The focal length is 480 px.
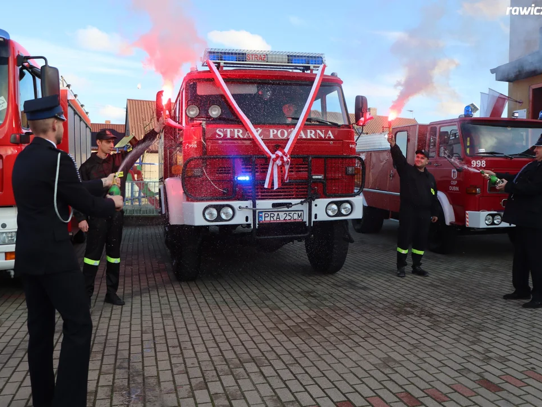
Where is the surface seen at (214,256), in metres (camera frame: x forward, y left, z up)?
(8.66, 1.01, -0.96)

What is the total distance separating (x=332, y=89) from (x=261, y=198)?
1.98 m

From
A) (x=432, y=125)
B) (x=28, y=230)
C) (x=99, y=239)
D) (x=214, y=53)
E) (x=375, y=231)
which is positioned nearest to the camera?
(x=28, y=230)

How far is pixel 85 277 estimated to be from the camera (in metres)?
5.29

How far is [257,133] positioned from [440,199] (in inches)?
160

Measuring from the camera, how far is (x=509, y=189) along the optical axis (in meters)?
5.53

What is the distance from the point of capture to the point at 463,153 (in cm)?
807

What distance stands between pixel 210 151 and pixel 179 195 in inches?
26.9

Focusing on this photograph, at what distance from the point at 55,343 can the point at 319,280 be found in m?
3.57

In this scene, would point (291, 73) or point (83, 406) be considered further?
point (291, 73)

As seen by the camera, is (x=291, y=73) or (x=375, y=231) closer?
(x=291, y=73)

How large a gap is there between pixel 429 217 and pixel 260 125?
3.00 metres

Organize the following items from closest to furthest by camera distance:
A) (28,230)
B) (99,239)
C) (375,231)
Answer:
1. (28,230)
2. (99,239)
3. (375,231)

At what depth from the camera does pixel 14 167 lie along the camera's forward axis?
9.21 feet

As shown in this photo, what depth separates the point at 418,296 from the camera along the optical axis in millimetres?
5970

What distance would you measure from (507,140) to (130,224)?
31.3 feet

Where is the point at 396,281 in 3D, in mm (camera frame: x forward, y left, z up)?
(6780, -1785, -1110)

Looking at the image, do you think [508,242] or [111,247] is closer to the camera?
[111,247]

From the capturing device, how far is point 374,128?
40.5 m

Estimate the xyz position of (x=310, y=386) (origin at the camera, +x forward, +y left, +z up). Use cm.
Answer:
(350, -29, -133)

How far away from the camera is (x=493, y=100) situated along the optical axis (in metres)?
9.79

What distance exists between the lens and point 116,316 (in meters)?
5.19

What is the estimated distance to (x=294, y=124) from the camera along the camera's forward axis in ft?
20.5
